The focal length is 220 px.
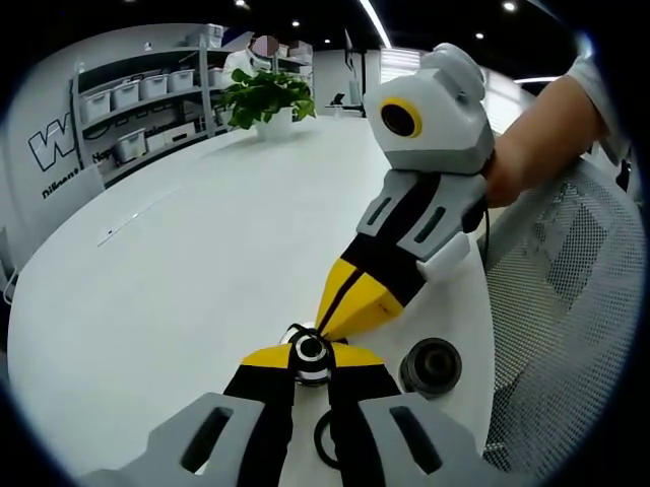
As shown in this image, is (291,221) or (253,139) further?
(253,139)

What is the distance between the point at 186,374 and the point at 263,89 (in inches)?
30.31

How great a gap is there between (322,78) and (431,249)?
17.534 feet

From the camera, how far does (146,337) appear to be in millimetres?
137

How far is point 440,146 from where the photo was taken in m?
0.098

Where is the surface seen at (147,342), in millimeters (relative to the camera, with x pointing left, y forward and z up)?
(156, 133, -86)

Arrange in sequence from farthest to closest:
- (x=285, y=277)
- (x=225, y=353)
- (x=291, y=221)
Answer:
(x=291, y=221)
(x=285, y=277)
(x=225, y=353)

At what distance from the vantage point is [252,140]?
759mm

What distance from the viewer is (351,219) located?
272mm

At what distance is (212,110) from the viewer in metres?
1.951

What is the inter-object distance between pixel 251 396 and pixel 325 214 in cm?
24.5

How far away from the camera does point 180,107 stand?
1.779 metres

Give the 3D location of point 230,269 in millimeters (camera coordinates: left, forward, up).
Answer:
(93, 207, -23)

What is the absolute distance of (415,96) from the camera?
0.084 m

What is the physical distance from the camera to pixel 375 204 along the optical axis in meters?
0.152

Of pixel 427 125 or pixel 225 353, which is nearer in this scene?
pixel 427 125

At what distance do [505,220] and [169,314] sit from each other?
40.3 cm
